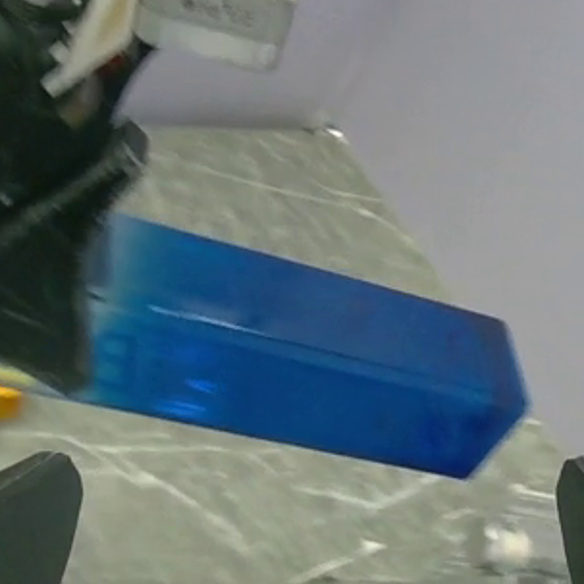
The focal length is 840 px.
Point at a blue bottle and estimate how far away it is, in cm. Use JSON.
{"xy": [259, 347], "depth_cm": 32.3}
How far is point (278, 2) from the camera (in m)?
0.228
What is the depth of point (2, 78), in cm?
24.4
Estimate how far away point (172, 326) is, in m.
0.313
